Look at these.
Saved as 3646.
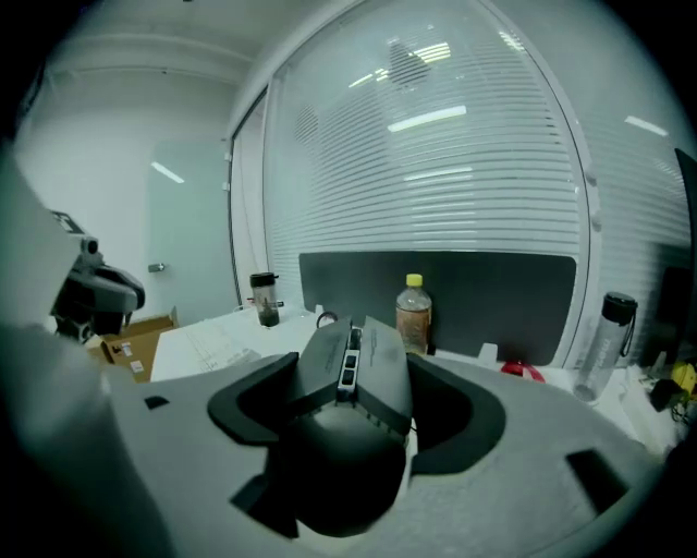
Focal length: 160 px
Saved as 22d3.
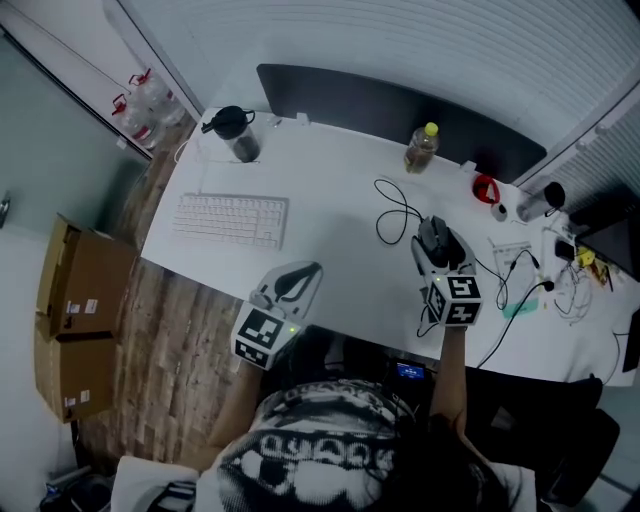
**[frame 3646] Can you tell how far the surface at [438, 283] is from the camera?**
13.6 inches.

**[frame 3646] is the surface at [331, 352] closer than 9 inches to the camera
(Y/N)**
Y.

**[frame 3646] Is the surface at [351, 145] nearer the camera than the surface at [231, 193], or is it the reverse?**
The surface at [351, 145].

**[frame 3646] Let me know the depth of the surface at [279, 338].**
19.1 inches.

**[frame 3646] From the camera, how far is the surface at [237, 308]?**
61.8 inches.

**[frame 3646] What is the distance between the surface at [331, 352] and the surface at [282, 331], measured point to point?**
19.9 inches.

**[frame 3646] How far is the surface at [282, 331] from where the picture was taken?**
20.8 inches.

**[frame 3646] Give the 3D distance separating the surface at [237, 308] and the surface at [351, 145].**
72.2 inches.

